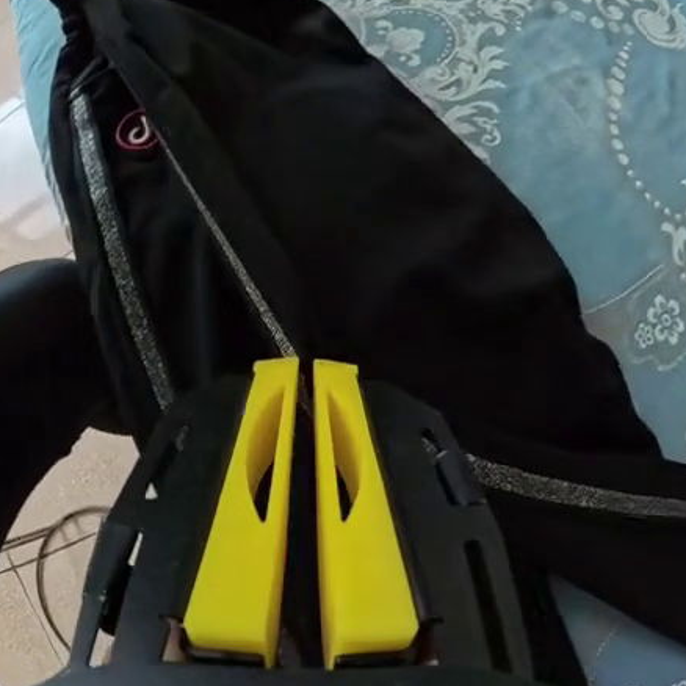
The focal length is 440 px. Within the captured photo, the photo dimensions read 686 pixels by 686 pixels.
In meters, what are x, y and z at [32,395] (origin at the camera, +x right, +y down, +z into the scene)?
(-0.221, 0.034, 0.263)

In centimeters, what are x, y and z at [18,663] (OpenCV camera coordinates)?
(-80.7, 79.4, 72.2)

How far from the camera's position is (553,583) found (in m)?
0.263

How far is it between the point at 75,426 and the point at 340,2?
42.9 cm

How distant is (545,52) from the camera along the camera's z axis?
0.325 metres

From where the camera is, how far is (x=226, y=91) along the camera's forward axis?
0.289 metres

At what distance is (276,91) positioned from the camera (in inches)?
11.61

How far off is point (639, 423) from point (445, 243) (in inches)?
7.21

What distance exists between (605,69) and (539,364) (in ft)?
0.945

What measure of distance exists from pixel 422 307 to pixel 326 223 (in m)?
0.081

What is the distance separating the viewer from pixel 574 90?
318 millimetres

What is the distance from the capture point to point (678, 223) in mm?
297

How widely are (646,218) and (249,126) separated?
1.009 feet

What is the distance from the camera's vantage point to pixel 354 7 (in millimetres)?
336

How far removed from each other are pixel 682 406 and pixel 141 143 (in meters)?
0.465

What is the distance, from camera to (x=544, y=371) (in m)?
0.269

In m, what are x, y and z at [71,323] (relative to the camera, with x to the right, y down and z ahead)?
(-0.195, -0.017, 0.280)

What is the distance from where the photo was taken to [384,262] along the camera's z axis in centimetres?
27.5
